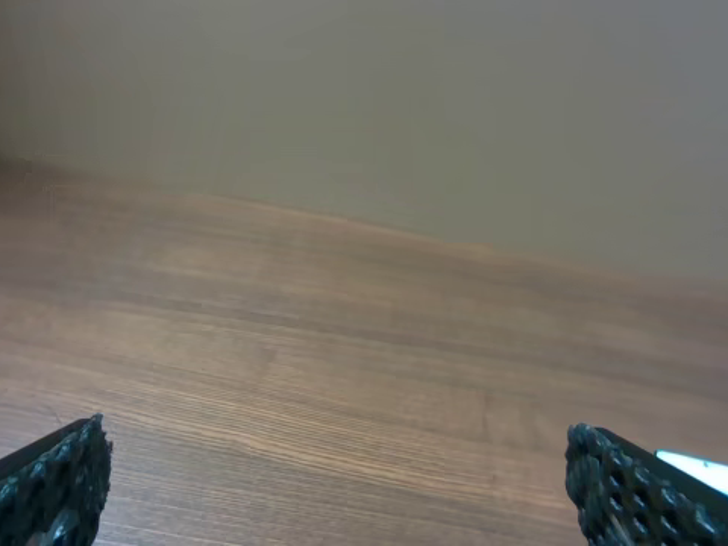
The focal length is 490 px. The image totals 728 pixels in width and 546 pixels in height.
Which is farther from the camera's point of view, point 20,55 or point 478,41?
point 20,55

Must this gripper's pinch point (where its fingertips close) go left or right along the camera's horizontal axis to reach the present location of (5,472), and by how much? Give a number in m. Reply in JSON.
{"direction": "left", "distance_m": 0.047}

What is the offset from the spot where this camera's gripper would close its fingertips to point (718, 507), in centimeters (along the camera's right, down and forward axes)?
(5.0, -0.4, -3.0)

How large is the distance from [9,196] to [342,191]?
1.292ft

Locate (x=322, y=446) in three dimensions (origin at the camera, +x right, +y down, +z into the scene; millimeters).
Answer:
(-27, 110, 311)

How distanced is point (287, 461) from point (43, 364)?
190 mm

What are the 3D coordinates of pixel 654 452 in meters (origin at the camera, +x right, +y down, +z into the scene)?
(0.205, 0.127, 0.351)

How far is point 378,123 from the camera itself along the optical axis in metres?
0.576

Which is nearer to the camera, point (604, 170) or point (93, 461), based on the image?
point (93, 461)

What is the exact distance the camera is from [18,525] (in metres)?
0.069

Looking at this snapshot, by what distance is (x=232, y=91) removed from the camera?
1.905ft

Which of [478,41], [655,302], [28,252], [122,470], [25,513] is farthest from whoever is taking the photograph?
[655,302]

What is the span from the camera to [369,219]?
63.2 cm

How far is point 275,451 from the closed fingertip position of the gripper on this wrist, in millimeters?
227

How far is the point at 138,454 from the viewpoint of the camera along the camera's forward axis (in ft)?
0.935

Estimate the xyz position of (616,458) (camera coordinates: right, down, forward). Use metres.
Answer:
(0.043, 0.032, 0.084)

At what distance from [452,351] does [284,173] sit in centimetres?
32.6

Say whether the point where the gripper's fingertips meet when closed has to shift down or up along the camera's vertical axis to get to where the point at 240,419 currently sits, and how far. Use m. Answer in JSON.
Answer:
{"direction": "down", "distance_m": 0.062}

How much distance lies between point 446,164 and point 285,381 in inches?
13.63

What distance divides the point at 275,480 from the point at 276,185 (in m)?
0.418

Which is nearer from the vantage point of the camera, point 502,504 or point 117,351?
point 502,504

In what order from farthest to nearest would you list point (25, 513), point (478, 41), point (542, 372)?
point (478, 41), point (542, 372), point (25, 513)

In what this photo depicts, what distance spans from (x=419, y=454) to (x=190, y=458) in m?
0.142

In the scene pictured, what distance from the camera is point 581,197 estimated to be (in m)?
0.588

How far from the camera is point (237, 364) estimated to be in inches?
14.48

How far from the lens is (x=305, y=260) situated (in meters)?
0.528

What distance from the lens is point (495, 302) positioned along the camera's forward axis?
508mm
